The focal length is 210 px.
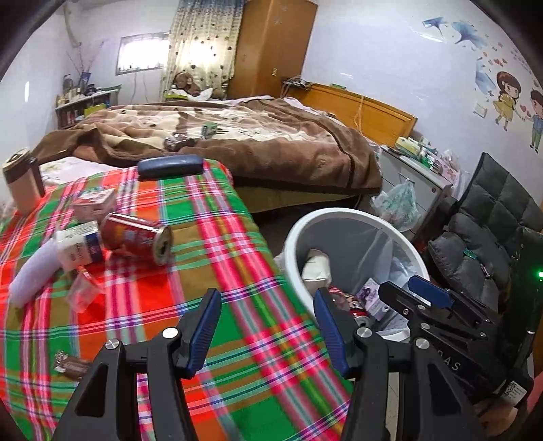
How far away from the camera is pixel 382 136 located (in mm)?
1153

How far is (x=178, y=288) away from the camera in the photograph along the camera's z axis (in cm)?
20.9

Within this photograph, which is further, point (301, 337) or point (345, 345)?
point (301, 337)

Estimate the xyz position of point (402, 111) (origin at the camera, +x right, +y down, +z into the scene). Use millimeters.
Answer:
(897, -852, 1001)

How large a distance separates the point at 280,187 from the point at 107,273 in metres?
0.68

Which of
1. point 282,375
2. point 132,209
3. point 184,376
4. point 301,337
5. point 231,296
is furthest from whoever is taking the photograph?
point 132,209

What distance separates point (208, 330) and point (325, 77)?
2222mm

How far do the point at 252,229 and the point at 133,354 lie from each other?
254 mm

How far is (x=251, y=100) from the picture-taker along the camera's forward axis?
1685mm

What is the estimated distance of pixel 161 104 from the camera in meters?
1.28

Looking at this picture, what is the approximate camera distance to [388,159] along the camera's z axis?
884 millimetres

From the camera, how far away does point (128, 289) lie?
0.625 feet

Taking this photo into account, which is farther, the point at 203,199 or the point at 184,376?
the point at 203,199

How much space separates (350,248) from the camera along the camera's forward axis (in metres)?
0.37

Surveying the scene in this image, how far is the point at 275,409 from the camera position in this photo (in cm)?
13.5

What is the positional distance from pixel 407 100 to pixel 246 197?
135.7 cm

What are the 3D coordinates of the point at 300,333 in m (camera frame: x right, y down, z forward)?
(0.032, 0.098, 0.196)
